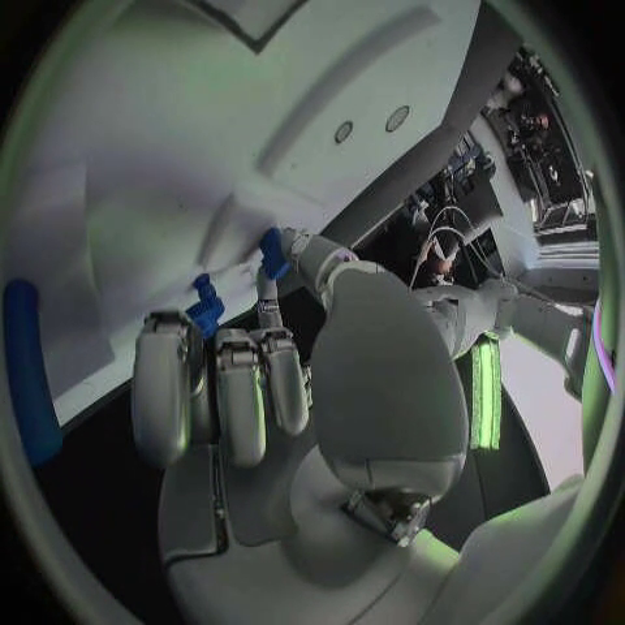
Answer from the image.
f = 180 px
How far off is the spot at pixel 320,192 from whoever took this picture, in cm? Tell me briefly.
Measured from the camera, the spot at pixel 320,192 is 12.6cm away.
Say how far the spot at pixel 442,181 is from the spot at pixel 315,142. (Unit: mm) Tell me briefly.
Going straight from the spot at pixel 442,181 to the spot at pixel 315,142 covers 746mm.
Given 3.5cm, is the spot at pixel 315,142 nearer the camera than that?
no
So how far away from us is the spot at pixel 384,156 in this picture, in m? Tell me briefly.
Seen from the camera, the spot at pixel 384,156 lies at a depth of 0.131m.
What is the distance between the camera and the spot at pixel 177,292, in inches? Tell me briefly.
Seen from the camera, the spot at pixel 177,292 lies at a depth of 4.4in.
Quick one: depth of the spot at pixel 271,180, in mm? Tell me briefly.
The distance between the lens and the spot at pixel 271,180 is 86mm.
